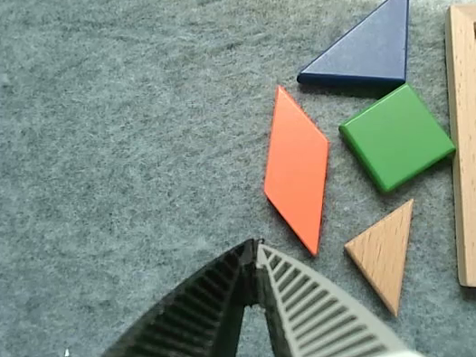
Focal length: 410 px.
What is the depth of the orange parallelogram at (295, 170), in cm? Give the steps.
Physical span ≈ 2.6 cm
Opposite edges: (265, 167), (326, 174)
Apparent span = √((326 - 265)² + (174 - 167)²) = 61 px
Depth = focal length · physical span / apparent span = 410 · 2.6 / 61 = 17.5 cm
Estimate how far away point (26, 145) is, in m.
0.194
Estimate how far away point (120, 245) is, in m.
0.183
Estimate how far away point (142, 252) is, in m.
0.181
